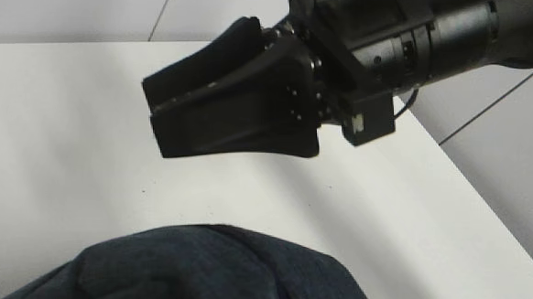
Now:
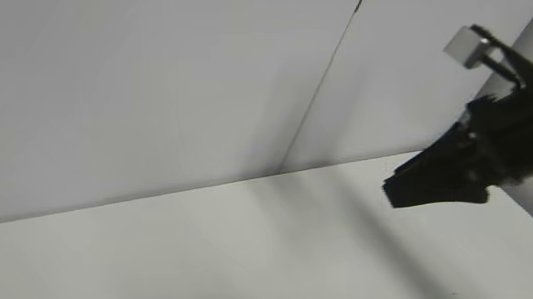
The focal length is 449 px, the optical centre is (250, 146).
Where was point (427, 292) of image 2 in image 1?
[297, 192]
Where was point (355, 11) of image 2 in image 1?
out of view
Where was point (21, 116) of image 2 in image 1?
out of view
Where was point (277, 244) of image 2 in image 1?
[130, 135]
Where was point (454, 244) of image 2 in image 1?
[331, 144]
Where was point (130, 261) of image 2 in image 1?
out of view
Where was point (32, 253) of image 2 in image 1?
out of view
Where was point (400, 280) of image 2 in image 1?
[271, 179]
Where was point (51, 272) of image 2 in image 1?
out of view
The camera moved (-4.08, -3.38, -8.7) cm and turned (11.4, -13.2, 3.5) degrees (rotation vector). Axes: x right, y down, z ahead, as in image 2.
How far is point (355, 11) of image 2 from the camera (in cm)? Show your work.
Match in image 1: out of view, so can't triangulate
Depth: about 46.5 cm
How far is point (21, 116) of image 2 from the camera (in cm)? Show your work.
Match in image 1: out of view, so can't triangulate
Depth: about 36.8 cm
